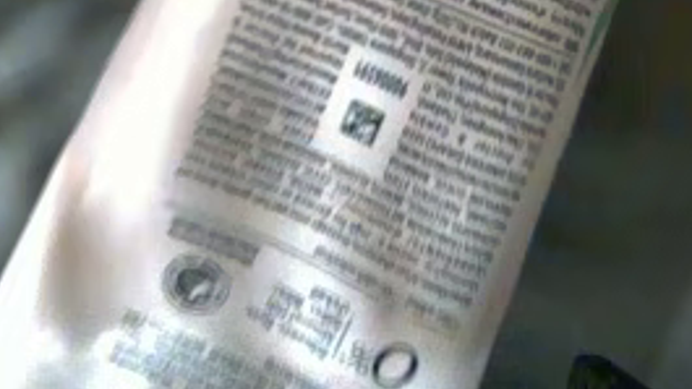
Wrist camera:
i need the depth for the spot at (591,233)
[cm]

13.2 cm.

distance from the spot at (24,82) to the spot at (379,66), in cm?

7.9 cm.

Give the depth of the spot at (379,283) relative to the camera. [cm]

10.2 cm.

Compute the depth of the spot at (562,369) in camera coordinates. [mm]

134 mm.

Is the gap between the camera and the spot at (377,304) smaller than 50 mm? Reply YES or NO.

NO.

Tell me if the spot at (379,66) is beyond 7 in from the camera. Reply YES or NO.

NO.

